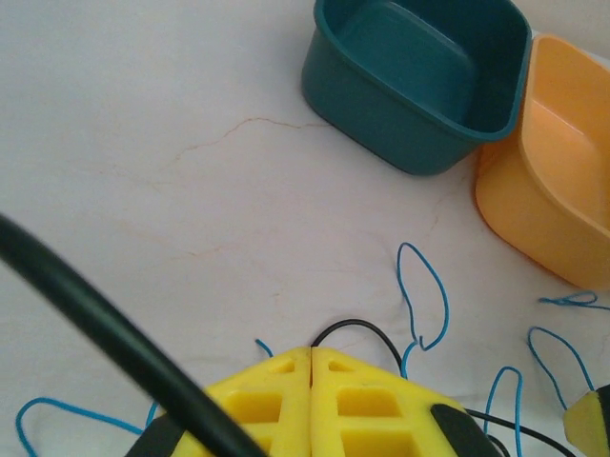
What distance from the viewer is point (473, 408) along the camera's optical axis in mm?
222

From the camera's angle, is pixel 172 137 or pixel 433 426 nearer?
pixel 433 426

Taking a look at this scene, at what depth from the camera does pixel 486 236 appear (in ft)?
0.970

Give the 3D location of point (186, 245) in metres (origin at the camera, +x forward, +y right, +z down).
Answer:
(0.208, -0.066, 0.010)

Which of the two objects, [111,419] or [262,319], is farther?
[262,319]

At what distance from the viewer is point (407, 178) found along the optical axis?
294 mm

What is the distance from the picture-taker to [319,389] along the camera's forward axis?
2.75 inches

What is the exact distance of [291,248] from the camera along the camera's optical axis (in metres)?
0.229

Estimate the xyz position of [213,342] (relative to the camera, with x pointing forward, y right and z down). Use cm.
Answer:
(18.9, -4.7, 5.8)

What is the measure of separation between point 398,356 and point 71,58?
0.276m

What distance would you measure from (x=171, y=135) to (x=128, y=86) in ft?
0.151

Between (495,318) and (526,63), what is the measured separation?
0.219 metres

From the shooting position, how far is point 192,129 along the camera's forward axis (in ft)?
0.804

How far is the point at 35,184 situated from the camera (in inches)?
7.65

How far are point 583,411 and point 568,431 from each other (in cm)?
2.0

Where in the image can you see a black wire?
[354,322]

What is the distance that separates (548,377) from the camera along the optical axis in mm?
253

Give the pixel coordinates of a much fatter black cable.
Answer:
[95, 314]

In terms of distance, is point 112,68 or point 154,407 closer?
point 154,407
